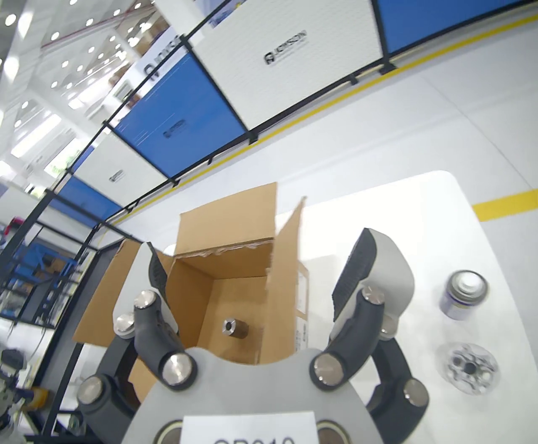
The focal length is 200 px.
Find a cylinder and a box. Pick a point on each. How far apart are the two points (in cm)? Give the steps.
Cylinder: at (235, 329), depth ≈ 42.4 cm
Box: at (226, 236), depth ≈ 43.0 cm
Difference in the image plane ≈ 19.2 cm
Depth difference = 43.0 - 42.4 = 0.6 cm
Total distance = √(difference in the image plane² + depth difference²) = √(19.2² + 0.6²) = 19.2 cm
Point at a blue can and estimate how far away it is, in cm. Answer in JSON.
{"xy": [465, 294], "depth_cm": 22.6}
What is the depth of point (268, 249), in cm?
39.3
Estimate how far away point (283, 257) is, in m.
0.251
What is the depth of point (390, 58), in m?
1.758
